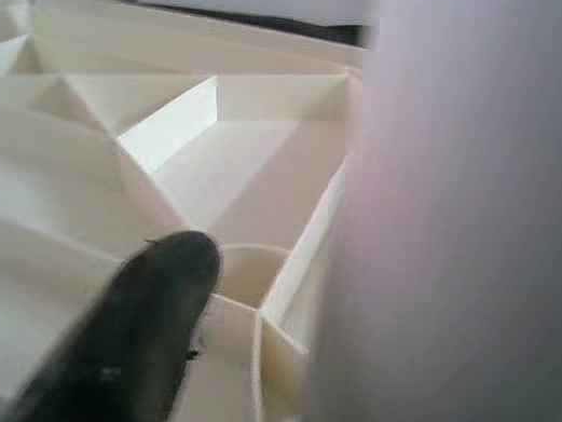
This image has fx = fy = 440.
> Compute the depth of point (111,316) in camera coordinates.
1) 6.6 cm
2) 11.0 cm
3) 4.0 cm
1) 6.6 cm
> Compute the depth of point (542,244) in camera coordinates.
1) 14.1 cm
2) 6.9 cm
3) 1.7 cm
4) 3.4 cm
2) 6.9 cm
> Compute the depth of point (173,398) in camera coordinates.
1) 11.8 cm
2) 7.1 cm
2) 7.1 cm
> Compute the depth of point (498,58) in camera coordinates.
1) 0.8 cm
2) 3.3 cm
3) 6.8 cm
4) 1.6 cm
3) 6.8 cm
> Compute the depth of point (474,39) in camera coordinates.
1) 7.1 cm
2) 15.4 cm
1) 7.1 cm
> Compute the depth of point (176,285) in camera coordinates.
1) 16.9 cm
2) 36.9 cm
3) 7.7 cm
3) 7.7 cm
